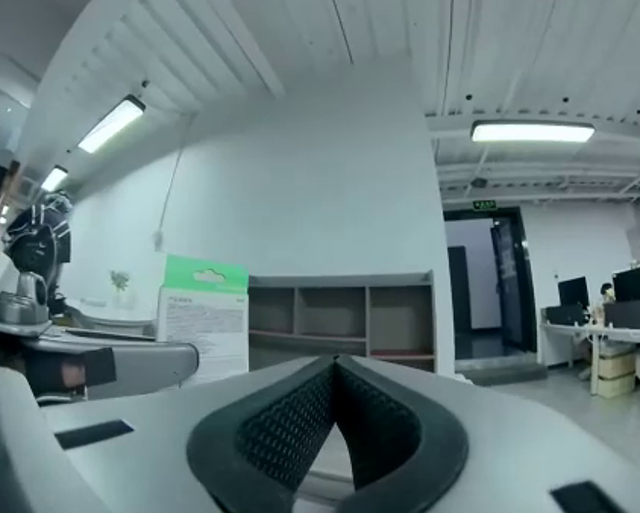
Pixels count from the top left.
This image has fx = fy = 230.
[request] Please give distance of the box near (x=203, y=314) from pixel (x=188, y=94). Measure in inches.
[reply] 90
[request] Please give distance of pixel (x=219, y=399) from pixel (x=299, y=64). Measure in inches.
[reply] 77
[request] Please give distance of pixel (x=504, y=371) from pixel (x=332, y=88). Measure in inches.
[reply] 153
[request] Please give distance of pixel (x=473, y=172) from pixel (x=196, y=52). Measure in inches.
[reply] 114
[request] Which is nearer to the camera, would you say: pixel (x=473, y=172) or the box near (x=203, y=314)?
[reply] box near (x=203, y=314)
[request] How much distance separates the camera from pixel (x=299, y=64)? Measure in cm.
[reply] 137
